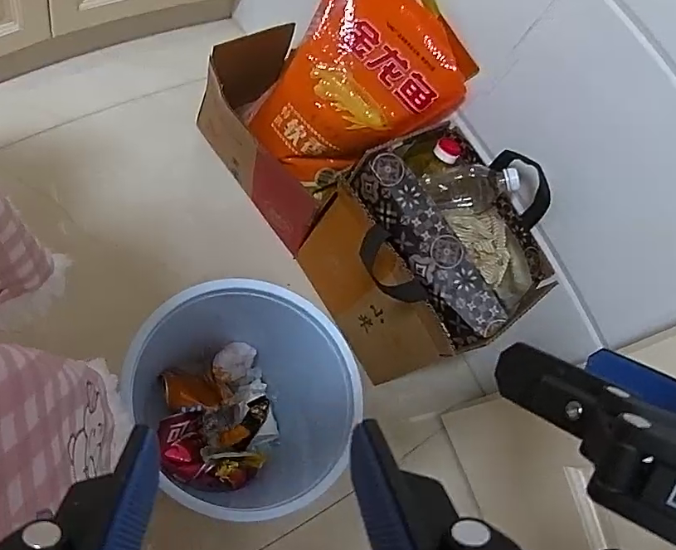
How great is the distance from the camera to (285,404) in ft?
2.246

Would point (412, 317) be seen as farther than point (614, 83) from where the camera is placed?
Yes

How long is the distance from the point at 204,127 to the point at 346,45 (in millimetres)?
316

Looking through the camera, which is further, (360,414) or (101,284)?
(101,284)

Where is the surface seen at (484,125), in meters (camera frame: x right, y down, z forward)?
(0.209, -0.207, 0.675)

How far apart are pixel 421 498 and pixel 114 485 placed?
60mm

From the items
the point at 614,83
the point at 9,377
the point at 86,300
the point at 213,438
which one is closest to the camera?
the point at 9,377

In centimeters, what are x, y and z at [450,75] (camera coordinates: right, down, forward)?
(16.2, -27.2, 65.7)

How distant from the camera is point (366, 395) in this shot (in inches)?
32.38

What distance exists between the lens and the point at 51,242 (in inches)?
28.35

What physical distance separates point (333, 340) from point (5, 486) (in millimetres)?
425

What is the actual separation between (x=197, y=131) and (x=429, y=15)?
0.473m

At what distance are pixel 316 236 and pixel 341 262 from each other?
2.33 inches

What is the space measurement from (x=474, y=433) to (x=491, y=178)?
398mm

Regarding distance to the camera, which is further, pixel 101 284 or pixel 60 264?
pixel 101 284

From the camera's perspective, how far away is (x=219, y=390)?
0.670m

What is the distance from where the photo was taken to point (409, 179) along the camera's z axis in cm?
60.6

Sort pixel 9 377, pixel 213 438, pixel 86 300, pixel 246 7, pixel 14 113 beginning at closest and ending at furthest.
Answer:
pixel 9 377 → pixel 213 438 → pixel 86 300 → pixel 14 113 → pixel 246 7

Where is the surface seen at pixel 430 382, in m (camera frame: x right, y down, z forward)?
(0.166, 0.185, 0.875)

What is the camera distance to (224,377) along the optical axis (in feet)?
2.097

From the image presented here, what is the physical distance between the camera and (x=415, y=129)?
71.1 centimetres

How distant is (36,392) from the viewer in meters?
0.171

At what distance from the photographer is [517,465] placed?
0.723m
